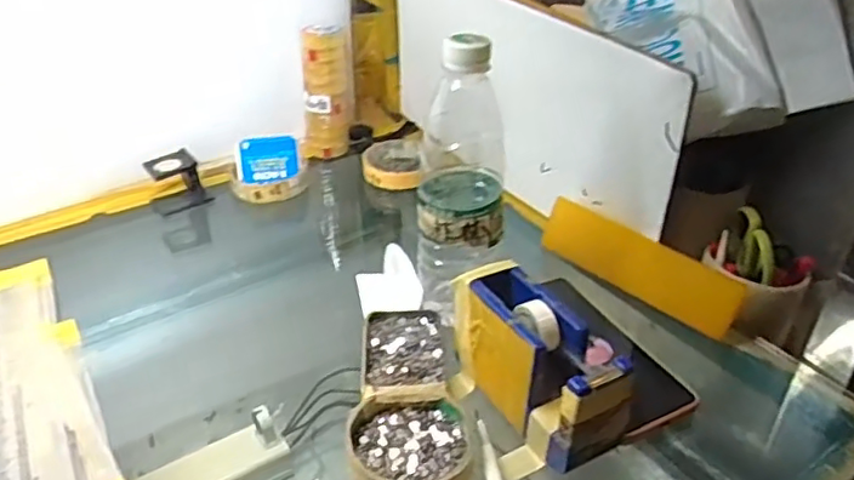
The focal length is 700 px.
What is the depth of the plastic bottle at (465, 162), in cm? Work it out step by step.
Edges: (462, 32), (452, 326)
Real size ≈ 21.9 cm
Size in pixels = √((462 - 452)² + (326 - 32)²) = 294 px
Depth = focal length × real size / size in pixels = 700 × 21.9 / 294 = 52.1 cm
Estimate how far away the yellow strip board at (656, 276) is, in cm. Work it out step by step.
Edges: (548, 217), (737, 315)
Real size ≈ 18.4 cm
Size in pixels = √((737 - 548)² + (315 - 217)²) = 213 px
Depth = focal length × real size / size in pixels = 700 × 18.4 / 213 = 60.5 cm
